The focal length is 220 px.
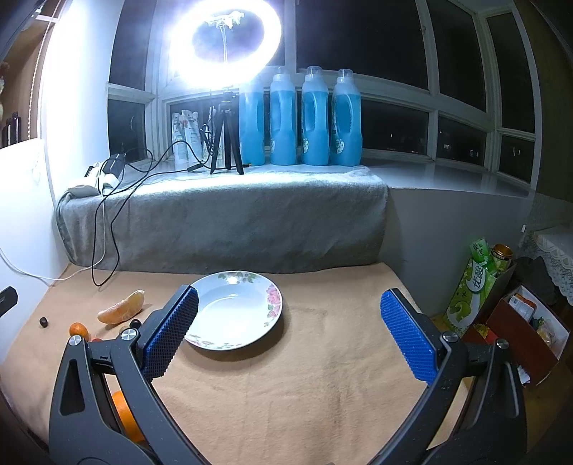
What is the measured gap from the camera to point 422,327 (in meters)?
0.071

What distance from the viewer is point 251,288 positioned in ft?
1.233

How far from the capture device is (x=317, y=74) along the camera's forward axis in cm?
53.6

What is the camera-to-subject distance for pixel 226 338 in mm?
283

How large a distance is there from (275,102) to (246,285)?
48.9cm

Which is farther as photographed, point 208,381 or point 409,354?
point 208,381

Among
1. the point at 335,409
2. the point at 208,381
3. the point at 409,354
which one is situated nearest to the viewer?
the point at 409,354

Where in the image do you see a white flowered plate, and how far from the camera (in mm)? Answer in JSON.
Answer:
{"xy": [233, 308], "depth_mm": 346}

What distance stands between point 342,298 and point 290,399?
0.666ft

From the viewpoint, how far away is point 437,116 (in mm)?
1003

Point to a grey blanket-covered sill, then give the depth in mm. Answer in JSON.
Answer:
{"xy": [221, 218], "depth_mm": 391}

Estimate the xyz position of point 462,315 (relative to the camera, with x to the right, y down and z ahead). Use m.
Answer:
(0.535, 0.274, 0.475)

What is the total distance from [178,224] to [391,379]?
43.8cm

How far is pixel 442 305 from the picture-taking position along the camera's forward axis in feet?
1.849

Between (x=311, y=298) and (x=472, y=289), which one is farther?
(x=472, y=289)

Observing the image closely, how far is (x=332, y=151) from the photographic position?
0.623 m

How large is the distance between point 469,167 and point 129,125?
2.112m

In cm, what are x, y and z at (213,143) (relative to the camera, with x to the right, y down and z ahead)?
(-17.6, -19.7, 47.7)

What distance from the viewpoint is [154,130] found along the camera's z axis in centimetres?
92.2
